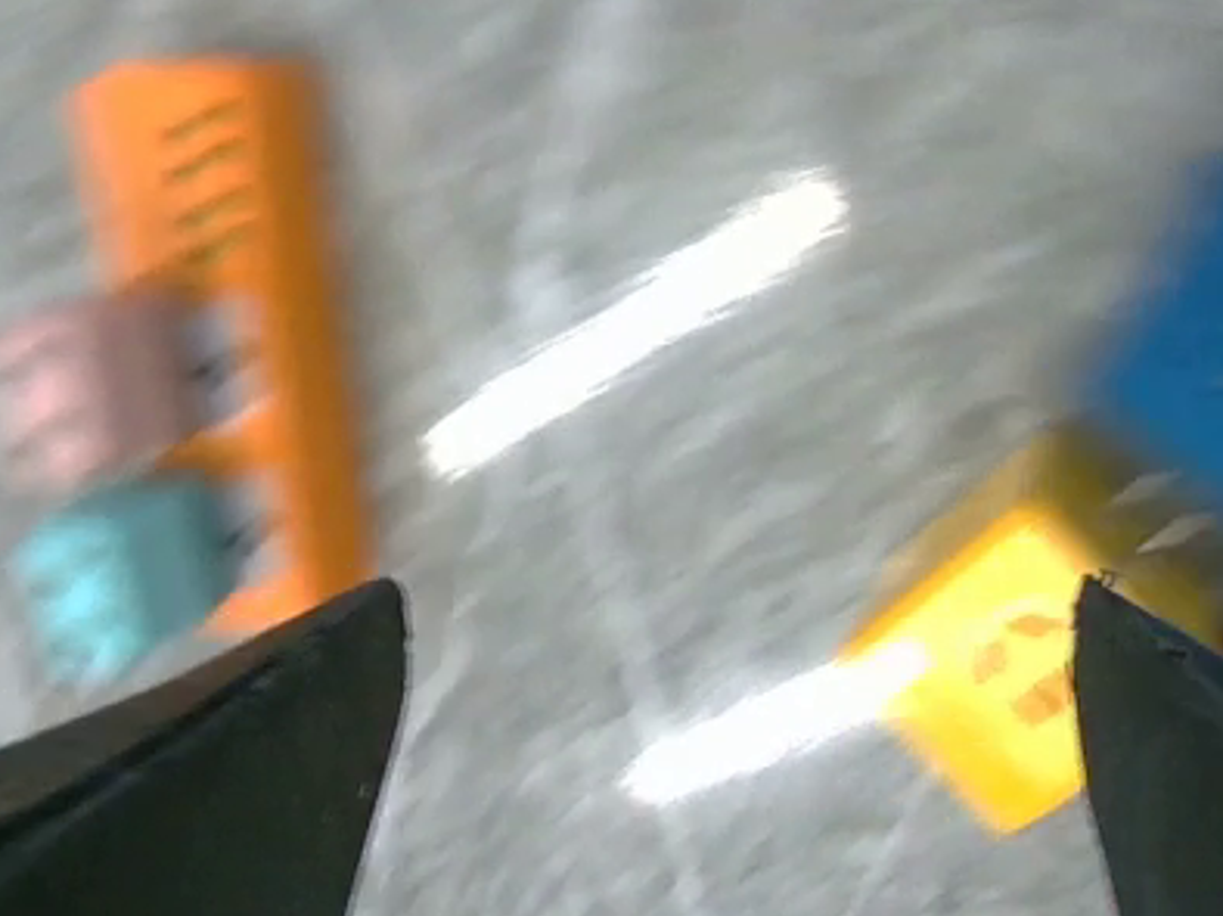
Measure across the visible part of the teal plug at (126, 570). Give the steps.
Physical size ≈ 4.3 cm
Edges: (89, 494), (162, 642)
Apparent size = sqrt((162 - 89)^2 + (642 - 494)^2) = 165 px
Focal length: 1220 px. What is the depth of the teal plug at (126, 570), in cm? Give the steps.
Depth = focal length * physical size / apparent size = 1220 * 4.3 / 165 = 31.8 cm
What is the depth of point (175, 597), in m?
0.328
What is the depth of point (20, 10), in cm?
35.1
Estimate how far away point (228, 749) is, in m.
0.104
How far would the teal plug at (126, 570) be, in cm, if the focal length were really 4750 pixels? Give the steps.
Depth = focal length * physical size / apparent size = 4750 * 4.3 / 165 = 123.8 cm
